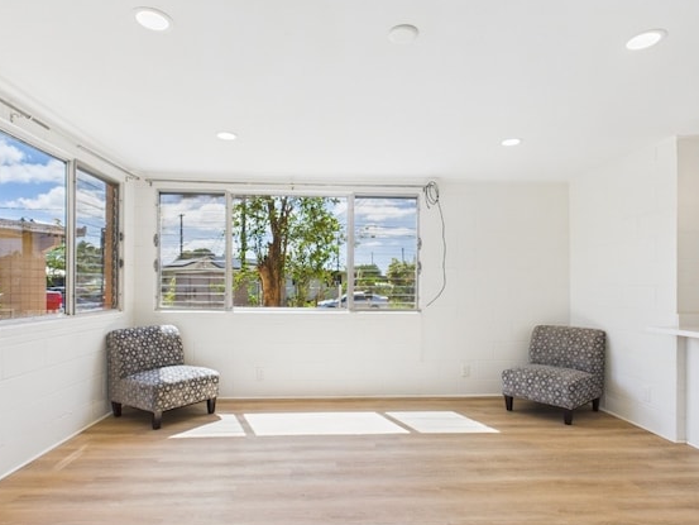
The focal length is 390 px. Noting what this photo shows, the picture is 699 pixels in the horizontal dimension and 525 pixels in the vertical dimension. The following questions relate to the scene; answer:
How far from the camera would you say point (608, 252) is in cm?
376

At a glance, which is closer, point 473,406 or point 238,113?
point 238,113

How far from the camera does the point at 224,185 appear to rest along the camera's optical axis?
13.8 feet

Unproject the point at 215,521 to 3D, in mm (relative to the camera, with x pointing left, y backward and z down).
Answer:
(687, -1931, 1328)

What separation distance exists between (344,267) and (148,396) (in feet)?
7.48

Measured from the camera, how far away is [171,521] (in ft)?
6.30

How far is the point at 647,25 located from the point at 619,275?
96.8 inches

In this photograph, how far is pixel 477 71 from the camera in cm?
213

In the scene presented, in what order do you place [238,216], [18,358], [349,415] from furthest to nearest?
[238,216], [349,415], [18,358]

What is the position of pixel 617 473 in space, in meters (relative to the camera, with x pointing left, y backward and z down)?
(-1.73, -2.48, 1.37)

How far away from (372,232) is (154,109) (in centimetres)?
247

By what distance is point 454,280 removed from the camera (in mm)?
4318

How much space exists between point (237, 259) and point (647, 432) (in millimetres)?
4115

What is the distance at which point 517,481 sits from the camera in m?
2.37

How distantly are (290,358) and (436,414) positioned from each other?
62.8 inches

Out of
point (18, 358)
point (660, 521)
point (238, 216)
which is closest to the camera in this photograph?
point (660, 521)

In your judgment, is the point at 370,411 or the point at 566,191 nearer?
the point at 370,411

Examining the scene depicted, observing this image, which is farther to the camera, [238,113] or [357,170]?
[357,170]

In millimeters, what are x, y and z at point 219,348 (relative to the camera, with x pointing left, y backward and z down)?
(1381, -4070, 914)

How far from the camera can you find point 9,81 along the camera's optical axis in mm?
2272

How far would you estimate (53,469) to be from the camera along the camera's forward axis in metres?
2.45

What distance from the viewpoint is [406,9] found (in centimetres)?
167

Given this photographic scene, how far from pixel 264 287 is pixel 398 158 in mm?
1986
